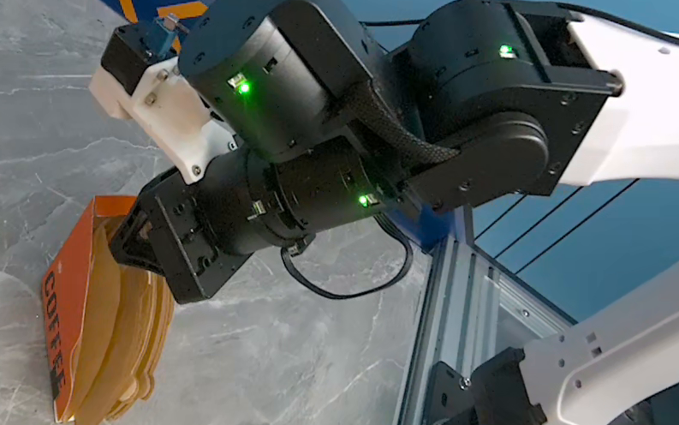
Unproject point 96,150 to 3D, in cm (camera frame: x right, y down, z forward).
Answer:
(-25.5, -6.1, 56.4)

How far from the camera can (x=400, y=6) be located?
2.275 ft

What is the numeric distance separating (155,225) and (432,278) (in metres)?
0.517

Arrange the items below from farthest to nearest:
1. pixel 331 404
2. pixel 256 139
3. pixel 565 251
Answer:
pixel 565 251 > pixel 331 404 > pixel 256 139

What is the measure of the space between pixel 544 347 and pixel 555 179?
0.263m

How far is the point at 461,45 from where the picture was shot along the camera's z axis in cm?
26.1

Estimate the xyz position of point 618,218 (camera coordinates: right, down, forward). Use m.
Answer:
(0.338, 0.003, 0.778)

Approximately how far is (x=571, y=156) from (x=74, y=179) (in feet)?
1.460

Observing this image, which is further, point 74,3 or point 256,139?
point 74,3

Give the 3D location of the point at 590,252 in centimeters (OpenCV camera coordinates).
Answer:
(31.8, 4.4, 81.4)

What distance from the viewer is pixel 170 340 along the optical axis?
1.629 ft

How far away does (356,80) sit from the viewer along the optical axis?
0.796ft

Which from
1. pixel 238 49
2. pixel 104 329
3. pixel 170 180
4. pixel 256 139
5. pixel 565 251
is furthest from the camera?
pixel 565 251

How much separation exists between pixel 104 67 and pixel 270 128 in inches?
5.40

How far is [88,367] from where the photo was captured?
39.8 centimetres

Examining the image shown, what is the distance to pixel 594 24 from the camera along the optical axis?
0.280m

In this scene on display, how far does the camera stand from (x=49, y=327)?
0.425 metres

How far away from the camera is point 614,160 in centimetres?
27.2

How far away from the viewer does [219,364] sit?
513 millimetres

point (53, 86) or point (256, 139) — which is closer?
point (256, 139)

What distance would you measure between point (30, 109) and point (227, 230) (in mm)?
359

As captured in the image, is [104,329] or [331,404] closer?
[104,329]

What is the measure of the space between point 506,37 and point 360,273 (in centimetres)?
45.3
